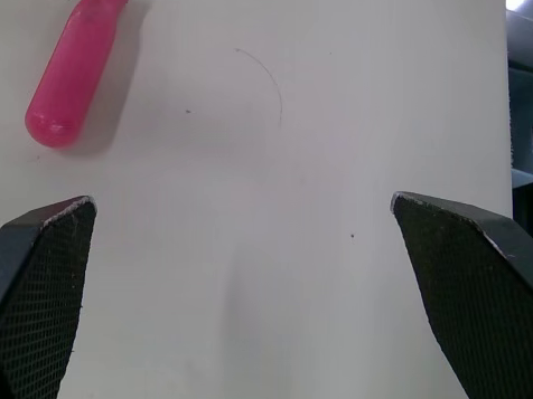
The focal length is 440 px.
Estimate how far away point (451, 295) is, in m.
0.079
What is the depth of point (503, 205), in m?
0.193
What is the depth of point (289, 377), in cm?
14.8
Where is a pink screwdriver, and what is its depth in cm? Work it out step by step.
Position in the image: (76, 73)
Edges: (71, 15), (115, 32)
Size in pixels = sqrt((115 - 71)^2 + (32 - 15)^2) = 47 px
Real size ≈ 1.9 cm
Distance from the camera = focal length * real size / size in pixels = 440 * 1.9 / 47 = 17.8 cm
